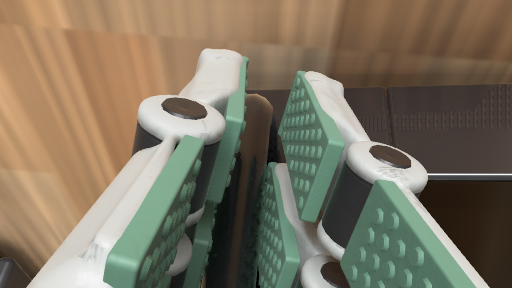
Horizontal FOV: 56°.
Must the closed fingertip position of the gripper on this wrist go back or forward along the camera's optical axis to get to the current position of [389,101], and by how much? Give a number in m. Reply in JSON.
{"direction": "forward", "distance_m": 0.070}

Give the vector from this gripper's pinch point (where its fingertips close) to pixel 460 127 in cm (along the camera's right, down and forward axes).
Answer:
(8.0, -1.3, 5.7)

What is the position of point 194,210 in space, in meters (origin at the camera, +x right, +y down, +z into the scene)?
(-0.012, 0.012, 0.090)

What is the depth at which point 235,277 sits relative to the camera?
118mm

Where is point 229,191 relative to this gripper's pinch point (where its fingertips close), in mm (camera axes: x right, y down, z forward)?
(-6, 6, 5)

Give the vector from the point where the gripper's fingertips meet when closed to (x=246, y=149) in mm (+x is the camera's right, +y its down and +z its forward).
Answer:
(-2, -5, 13)

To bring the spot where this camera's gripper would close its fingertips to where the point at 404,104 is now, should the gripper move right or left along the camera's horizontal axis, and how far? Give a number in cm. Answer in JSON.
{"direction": "right", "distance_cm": 6.2}

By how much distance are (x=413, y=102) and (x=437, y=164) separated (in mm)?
32

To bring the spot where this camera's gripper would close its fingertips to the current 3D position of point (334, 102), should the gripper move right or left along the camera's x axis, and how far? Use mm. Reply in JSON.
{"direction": "right", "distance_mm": 20}

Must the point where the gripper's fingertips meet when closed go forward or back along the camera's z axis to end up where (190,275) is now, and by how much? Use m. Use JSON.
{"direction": "back", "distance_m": 0.021}

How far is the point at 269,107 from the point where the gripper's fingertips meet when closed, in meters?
0.036

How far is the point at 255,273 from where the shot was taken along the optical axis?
0.406ft

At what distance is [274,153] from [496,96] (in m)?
0.094

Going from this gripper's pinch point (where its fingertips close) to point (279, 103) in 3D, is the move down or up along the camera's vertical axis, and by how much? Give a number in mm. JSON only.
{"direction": "up", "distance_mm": 24}

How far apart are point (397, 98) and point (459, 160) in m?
0.037

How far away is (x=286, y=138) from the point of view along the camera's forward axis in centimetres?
12.8

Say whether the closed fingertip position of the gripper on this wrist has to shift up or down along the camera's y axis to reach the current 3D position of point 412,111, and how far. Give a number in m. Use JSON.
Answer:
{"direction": "up", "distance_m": 0.020}

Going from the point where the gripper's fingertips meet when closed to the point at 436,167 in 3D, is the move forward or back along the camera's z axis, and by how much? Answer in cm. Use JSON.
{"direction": "forward", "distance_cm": 4.7}

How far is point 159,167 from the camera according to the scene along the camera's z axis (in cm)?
6.8

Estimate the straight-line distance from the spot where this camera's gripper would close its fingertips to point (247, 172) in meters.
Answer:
0.009
